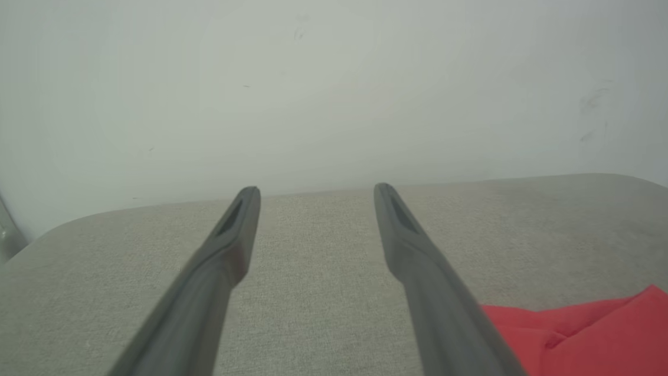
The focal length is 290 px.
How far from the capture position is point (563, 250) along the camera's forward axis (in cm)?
33.7

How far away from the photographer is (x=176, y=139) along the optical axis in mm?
588

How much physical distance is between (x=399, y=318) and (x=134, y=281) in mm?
272

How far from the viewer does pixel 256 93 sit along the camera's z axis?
1.866 ft

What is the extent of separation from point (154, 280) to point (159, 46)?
43.1 centimetres

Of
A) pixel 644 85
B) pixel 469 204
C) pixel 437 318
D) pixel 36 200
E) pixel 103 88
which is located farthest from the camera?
pixel 644 85

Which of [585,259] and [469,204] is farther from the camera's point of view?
[469,204]

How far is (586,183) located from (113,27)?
0.90 meters

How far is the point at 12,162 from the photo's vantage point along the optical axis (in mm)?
560

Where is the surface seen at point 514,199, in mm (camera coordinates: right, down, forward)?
(285, 18, 455)

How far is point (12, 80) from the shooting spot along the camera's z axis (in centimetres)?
48.9

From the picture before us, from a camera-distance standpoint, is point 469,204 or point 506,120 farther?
point 506,120

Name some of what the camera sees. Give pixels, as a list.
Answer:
- shirt (603, 346)

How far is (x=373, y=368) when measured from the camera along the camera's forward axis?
0.735 ft

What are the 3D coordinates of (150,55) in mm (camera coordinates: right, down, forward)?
(-339, -245, 511)

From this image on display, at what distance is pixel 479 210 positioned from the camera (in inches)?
16.76

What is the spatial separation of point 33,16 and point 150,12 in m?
0.20

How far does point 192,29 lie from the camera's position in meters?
0.50
